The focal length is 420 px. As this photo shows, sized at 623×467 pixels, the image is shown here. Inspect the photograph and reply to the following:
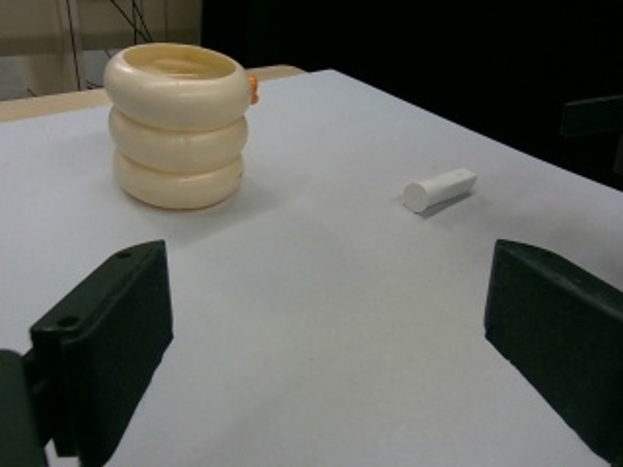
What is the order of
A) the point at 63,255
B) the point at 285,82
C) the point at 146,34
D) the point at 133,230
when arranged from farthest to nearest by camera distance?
the point at 146,34 → the point at 285,82 → the point at 133,230 → the point at 63,255

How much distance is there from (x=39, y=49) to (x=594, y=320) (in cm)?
169.2

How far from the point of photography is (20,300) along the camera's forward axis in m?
0.233

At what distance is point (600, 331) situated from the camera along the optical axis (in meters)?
0.072

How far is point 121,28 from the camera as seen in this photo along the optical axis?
140.0cm

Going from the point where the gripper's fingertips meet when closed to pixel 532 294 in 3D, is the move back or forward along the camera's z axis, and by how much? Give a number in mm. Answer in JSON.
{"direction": "back", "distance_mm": 28}

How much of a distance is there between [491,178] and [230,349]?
37.0 cm

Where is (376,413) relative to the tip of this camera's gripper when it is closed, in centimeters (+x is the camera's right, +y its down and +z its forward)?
(2.9, 8.7, 10.8)

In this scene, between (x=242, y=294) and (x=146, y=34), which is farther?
(x=146, y=34)

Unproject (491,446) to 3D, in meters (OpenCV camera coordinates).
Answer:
(0.093, 0.110, 0.220)

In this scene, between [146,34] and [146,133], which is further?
[146,34]

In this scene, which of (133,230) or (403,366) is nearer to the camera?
(403,366)

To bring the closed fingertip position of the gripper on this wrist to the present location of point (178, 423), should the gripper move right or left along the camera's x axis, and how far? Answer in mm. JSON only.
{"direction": "left", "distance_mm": 68}

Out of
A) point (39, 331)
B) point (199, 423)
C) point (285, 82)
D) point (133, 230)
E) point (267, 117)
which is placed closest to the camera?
point (39, 331)

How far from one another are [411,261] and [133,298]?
0.921 ft

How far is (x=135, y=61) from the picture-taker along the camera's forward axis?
1.003 feet

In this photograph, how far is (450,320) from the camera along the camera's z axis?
288mm

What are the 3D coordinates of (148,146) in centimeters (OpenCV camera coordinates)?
(-11.3, -6.0, 29.0)

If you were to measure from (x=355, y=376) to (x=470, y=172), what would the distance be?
262mm

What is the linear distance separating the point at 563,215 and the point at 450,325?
0.242 metres

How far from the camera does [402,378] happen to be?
9.57 inches

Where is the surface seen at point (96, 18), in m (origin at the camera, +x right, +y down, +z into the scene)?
(-0.708, -0.709, 1.356)

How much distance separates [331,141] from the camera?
483 mm

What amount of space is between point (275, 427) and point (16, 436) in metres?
0.175

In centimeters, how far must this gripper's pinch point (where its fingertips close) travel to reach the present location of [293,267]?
18.8

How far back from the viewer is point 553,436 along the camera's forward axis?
0.760ft

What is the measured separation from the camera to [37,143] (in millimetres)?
365
